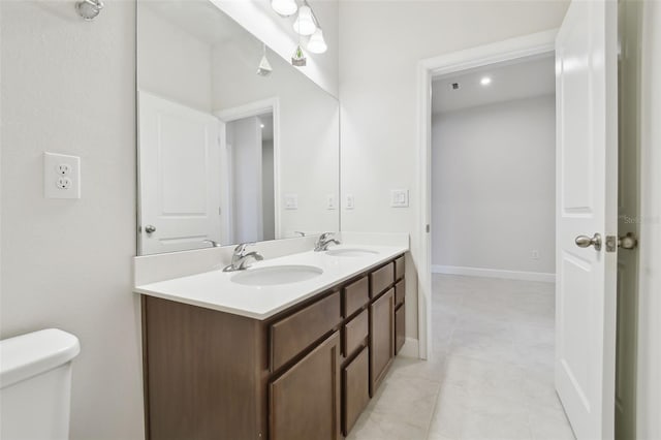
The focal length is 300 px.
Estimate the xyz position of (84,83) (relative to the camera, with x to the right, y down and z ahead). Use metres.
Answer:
(-0.71, -0.40, 0.86)

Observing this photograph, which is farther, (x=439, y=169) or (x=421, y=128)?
(x=439, y=169)

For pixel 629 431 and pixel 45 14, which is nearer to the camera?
pixel 45 14

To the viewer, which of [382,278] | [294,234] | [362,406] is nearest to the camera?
[362,406]

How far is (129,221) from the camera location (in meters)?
0.97

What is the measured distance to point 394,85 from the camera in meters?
2.07

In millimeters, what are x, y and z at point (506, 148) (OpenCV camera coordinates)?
(2520, -1027, 4230)

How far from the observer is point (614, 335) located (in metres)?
0.98

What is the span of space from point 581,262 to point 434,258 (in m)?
3.69

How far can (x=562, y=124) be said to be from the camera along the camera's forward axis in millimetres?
1488

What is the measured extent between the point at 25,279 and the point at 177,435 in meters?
0.64

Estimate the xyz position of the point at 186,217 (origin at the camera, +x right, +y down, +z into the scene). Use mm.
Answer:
(-575, -10, 1180)

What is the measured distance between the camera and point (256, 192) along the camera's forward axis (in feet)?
5.21

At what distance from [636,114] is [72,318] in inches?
76.5

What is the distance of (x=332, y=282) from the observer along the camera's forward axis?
1027 mm

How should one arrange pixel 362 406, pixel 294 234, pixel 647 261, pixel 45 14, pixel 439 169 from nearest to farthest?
pixel 45 14, pixel 647 261, pixel 362 406, pixel 294 234, pixel 439 169

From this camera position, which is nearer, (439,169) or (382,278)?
(382,278)

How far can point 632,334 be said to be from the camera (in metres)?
1.08

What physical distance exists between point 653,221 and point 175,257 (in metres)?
1.63

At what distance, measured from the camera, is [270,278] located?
1.38 m

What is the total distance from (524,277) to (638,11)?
388cm

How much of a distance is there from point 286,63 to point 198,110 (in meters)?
0.75

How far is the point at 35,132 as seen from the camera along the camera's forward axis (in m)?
0.76
